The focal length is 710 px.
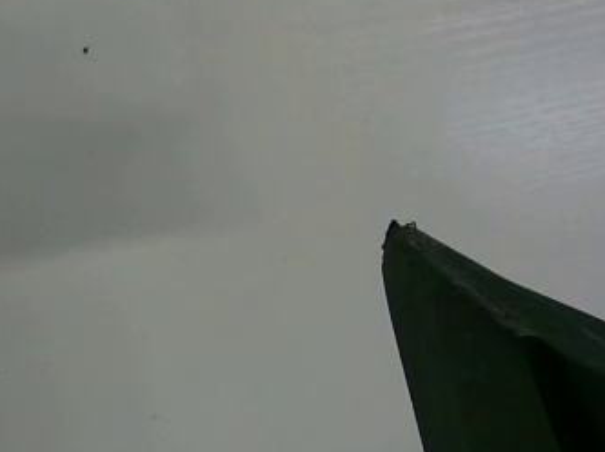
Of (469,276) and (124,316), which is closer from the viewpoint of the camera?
(469,276)

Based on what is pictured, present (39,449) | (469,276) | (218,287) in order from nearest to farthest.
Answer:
(469,276), (218,287), (39,449)

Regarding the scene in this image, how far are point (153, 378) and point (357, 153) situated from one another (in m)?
0.14

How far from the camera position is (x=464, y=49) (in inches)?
10.53

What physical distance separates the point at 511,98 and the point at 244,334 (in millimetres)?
148

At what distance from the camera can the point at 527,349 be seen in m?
0.09

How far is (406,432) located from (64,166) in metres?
0.20

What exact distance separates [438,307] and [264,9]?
16.4cm

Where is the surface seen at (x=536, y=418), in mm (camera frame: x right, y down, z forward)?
(27, 22, 89)

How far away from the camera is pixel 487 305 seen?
102 millimetres

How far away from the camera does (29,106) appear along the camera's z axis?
259 millimetres

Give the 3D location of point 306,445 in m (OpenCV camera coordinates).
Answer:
(0.001, 0.103, 0.352)

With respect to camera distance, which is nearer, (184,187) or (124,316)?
(184,187)

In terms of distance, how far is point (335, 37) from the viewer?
260 mm

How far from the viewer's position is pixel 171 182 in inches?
11.03

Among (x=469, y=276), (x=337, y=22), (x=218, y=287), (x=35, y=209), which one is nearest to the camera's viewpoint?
(x=469, y=276)

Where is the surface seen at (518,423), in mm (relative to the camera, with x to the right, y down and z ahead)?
(26, 24, 93)

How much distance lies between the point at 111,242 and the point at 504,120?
0.16m

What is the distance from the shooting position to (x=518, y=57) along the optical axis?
271 millimetres

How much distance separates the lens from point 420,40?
10.39 inches

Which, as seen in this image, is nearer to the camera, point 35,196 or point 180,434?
point 35,196

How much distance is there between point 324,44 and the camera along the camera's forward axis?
0.855 ft

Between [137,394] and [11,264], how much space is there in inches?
3.36
